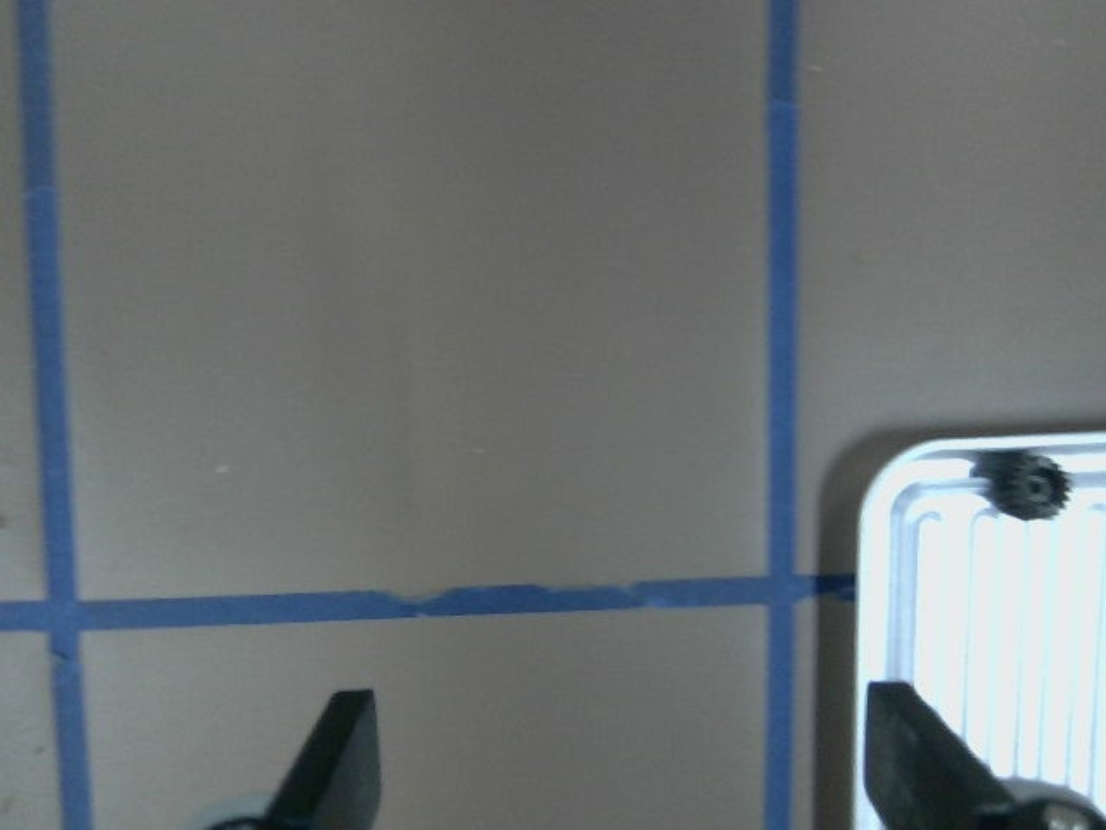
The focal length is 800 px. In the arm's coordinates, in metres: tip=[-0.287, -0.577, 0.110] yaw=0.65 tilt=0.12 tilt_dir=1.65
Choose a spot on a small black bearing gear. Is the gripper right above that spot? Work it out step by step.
Small black bearing gear: pixel (1030, 488)
Where the gripper would land: (572, 580)
Error right in the image ≈ 0.155 m
Error up in the image ≈ 0.028 m
Image right, in the arm's axes = (cos(yaw), sin(yaw)) = (cos(0.65), sin(0.65)) = (0.796, 0.605)
Image up, in the arm's axes = (-sin(yaw), cos(yaw)) = (-0.605, 0.796)
Move = error right × image right + error up × image up = 0.155 × (0.796, 0.605) + 0.028 × (-0.605, 0.796) = (0.106, 0.116) m
Goal = tip + move = (-0.287, -0.577) + (0.106, 0.116) = (-0.181, -0.461) m
Length of the move = √(0.106² + 0.116²) = 0.157 m
Lined up (within 0.02 m)? 0.157 ≥ 0.02, so no
